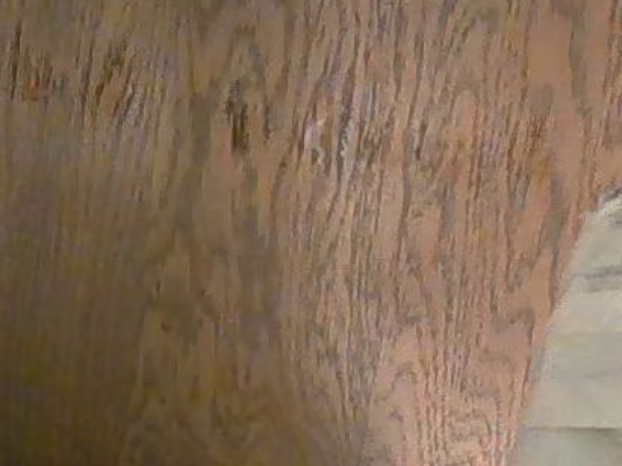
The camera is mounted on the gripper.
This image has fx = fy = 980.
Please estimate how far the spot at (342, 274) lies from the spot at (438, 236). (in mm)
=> 57 millimetres.
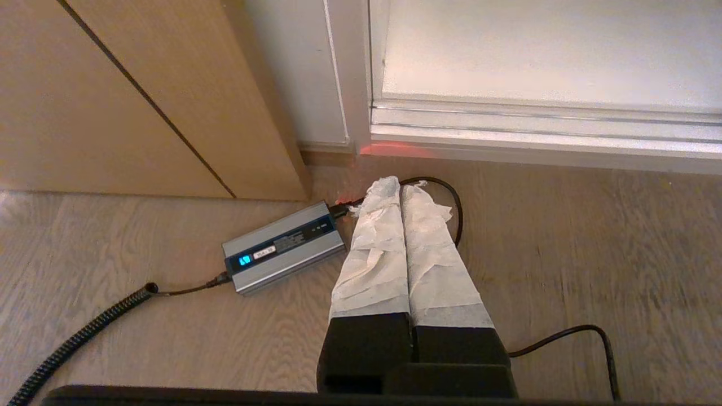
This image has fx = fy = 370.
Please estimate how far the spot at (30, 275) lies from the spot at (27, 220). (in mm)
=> 138 millimetres.
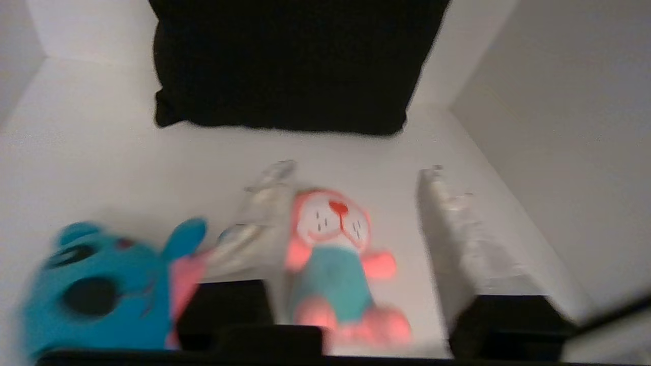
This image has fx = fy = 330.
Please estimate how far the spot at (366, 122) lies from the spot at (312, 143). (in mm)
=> 111 millimetres.
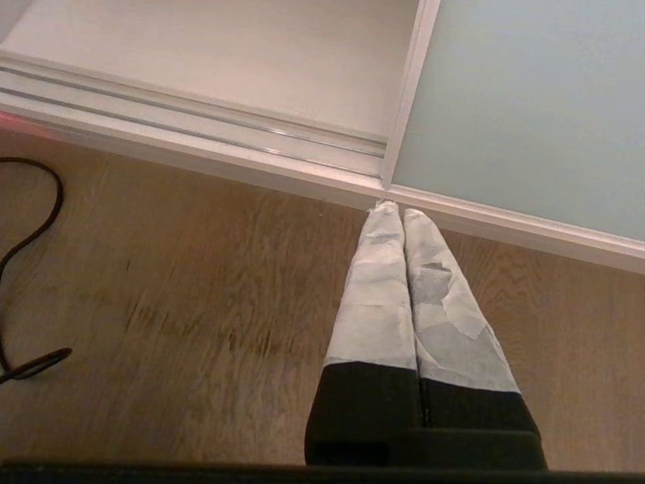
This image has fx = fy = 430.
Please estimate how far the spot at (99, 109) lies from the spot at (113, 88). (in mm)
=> 50 millimetres.
